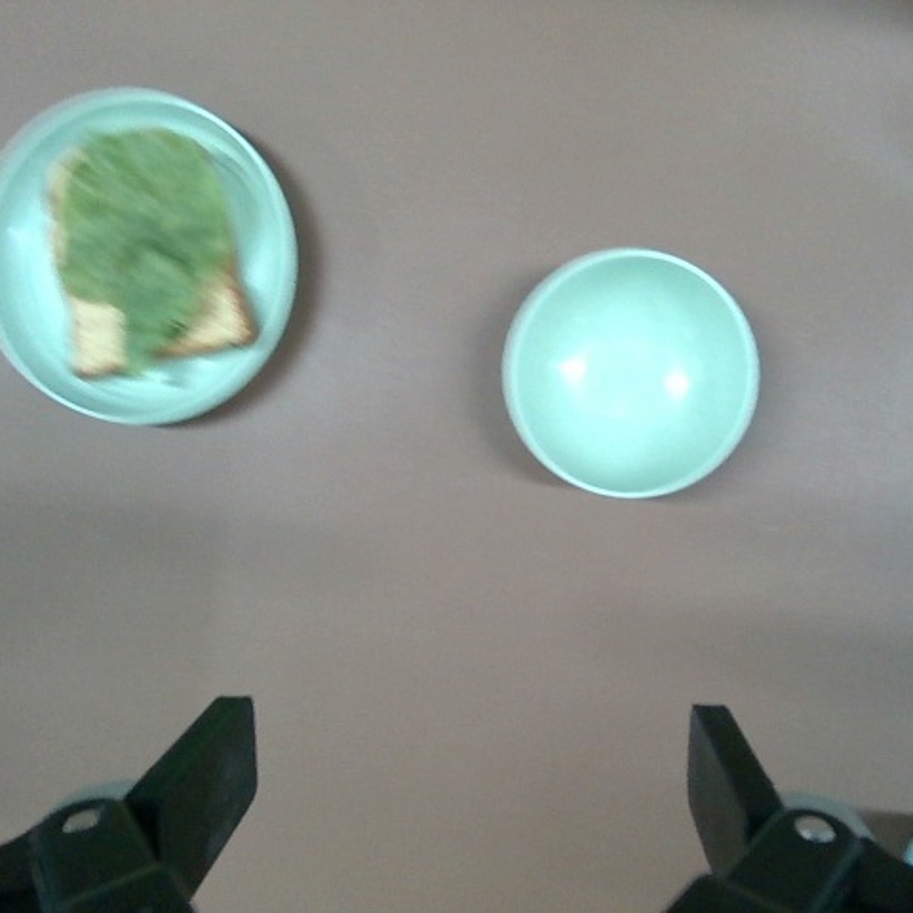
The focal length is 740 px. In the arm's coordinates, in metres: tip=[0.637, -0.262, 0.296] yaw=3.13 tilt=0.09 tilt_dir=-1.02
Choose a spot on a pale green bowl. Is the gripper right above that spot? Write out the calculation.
Pale green bowl: at (630, 371)
Going straight down, the gripper lands at: (527, 555)
Error right in the image ≈ 0.066 m
Error up in the image ≈ 0.112 m
Image right, in the arm's axes = (cos(yaw), sin(yaw)) = (cos(3.13), sin(3.13)) = (-1.000, 0.012)
Image up, in the arm's axes = (-sin(yaw), cos(yaw)) = (-0.012, -1.000)
Move = error right * image right + error up * image up = 0.066 * (-1.000, 0.012) + 0.112 * (-0.012, -1.000) = (-0.067, -0.111) m
Goal = tip + move = (0.637, -0.262) + (-0.067, -0.111) = (0.570, -0.373) m
Distance to move = sqrt((-0.067)^2 + (-0.111)^2) = 0.130 m
Lined up (within 0.02 m)? 0.130 >= 0.02, so no
